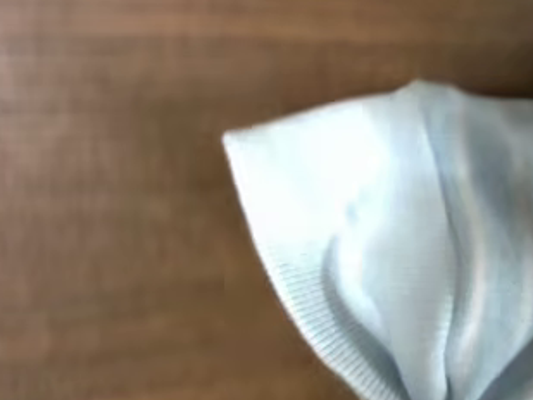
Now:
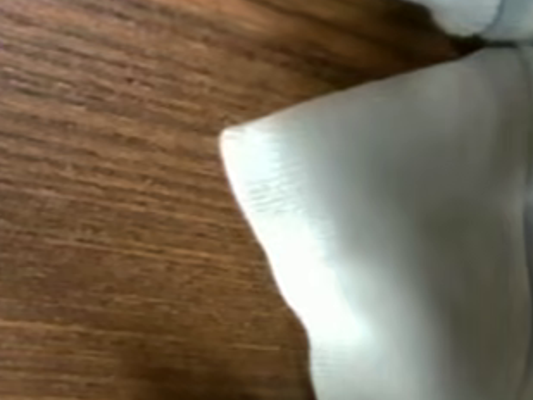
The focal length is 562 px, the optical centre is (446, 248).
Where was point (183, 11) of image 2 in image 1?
[326, 39]
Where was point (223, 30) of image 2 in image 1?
[348, 43]
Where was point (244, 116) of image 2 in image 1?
[369, 90]
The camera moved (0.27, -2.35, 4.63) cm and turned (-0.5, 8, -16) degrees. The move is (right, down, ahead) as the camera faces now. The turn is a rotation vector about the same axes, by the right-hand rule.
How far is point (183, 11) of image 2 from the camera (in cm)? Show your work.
In image 1: (326, 39)
Lens distortion: small
With the camera's turn undone = (326, 39) rotated by (0.5, -8, 16) degrees = (308, -11)
Disparity in x = 308 − 183 = 125 px
Pixels from centre = 308 − 446 = -138 px
Depth = (focal length × move right − pixels from centre × move ahead) / disparity = (562 × 0.27 − (-138) × 4.63) / 125 = (151.74 − (-638.94)) / 125 = 790.68 / 125 = 6.3 cm
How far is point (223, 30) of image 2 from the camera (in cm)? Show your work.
In image 1: (348, 43)
Lens distortion: small
With the camera's turn undone = (348, 43) rotated by (0.5, -8, 16) degrees = (329, 1)
Disparity in x = 329 − 223 = 106 px
Pixels from centre = 329 − 446 = -117 px
Depth = (focal length × move right − pixels from centre × move ahead) / disparity = (562 × 0.27 − (-117) × 4.63) / 106 = (151.74 − (-541.71)) / 106 = 693.45 / 106 = 6.5 cm
